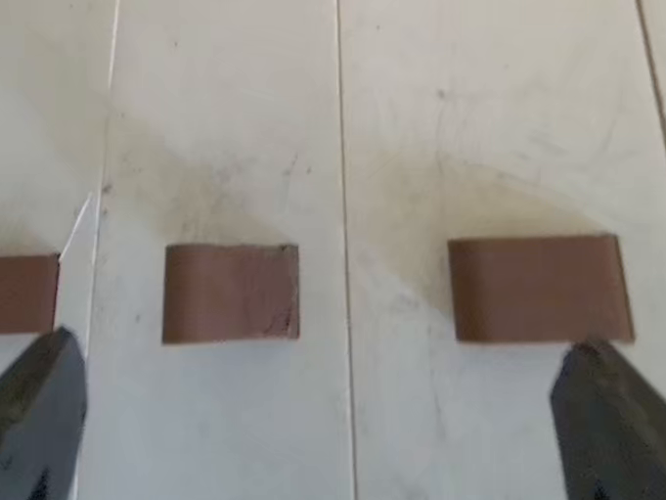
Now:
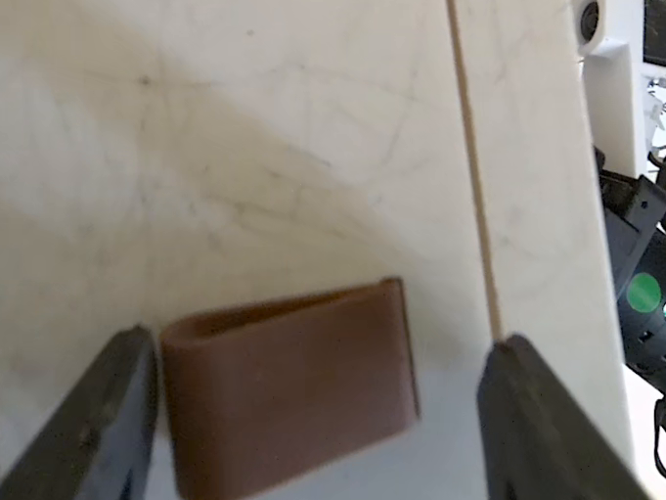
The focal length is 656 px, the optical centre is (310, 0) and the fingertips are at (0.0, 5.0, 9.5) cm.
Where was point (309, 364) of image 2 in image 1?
[547, 272]
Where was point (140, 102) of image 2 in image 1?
[438, 106]
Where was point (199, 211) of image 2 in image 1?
[473, 176]
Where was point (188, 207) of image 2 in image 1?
[466, 172]
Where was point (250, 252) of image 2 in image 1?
[506, 205]
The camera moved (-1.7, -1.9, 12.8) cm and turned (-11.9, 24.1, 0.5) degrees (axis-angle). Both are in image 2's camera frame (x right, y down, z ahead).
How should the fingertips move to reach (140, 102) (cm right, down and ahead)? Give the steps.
Same point in image 1: (438, 106)
Lens distortion: small, but non-square pixels can throw off triangulation
Estimated depth: about 9.9 cm
Right of the camera = (x - centre x) * depth / focal length = (140 - 310) * 9.9 / 656 = -2.6 cm
Down from the camera = (y - centre y) * depth / focal length = (102 - 0) * 9.9 / 656 = 1.5 cm
Offset = (right, down, depth) - fingertips = (-2.6, 1.5, 9.9) - (0.0, 5.0, 9.5) = (-2.6, -3.5, 0.4) cm
Between the fingers? no
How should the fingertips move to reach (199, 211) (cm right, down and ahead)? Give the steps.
Same point in image 1: (473, 176)
Lens distortion: small
Corrected for the turn = (473, 176) rotated by (11.9, -24.1, -0.5) degrees = (192, 32)
Shift in y = 32 - 211 = -179 px
Pixels from centre = 32 - 0 = 32 px
Depth = (focal length * move down - pixels from centre * move ahead) / shift = (656 * (-1.9) - 32 * 12.8) / (-179) = (-1246.4 - 409.6) / (-179) = -1656 / (-179) = 9.3 cm
Right of the camera: about -1.6 cm
Down from the camera: about 2.8 cm
Offset = (right, down, depth) - fingertips = (-1.6, 2.8, 9.3) - (0.0, 5.0, 9.5) = (-1.6, -2.2, -0.2) cm
Between the fingers? no
